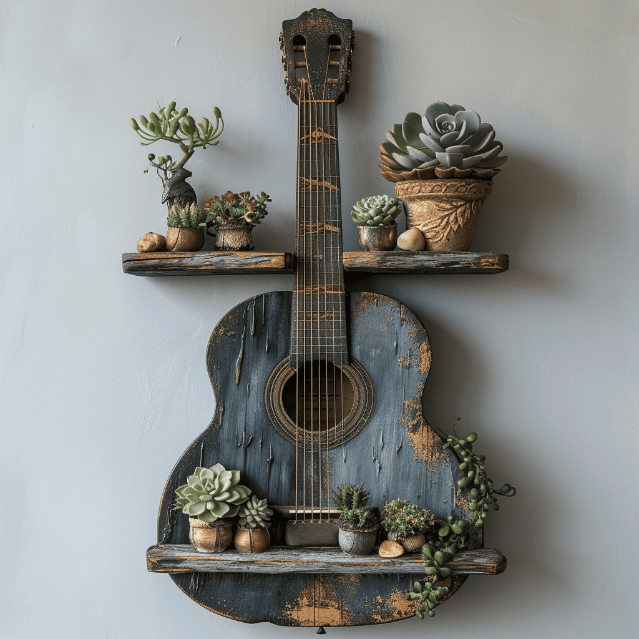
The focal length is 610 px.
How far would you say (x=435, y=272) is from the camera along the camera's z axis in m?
1.21

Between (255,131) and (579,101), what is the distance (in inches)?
27.4

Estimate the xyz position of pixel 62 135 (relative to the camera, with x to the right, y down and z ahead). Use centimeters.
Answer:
(-56, -40, 132)

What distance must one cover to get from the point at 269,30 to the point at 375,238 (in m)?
0.53

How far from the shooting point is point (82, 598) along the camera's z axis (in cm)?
130

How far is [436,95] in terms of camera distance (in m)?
1.29

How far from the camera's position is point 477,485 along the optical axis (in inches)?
46.4

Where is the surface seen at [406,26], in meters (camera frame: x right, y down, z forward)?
(0.19, -0.63, 1.31)

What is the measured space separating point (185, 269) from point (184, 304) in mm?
161

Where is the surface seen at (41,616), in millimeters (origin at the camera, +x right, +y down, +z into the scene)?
(-594, 634, 1301)

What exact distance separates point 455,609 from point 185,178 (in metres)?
1.06

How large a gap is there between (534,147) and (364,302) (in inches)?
19.9

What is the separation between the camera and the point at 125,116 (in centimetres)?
132

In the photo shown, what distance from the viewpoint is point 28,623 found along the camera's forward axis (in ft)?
4.27

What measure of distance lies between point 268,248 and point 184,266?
205mm

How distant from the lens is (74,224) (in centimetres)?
132

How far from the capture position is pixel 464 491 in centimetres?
118

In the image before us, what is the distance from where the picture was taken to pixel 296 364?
3.93 feet
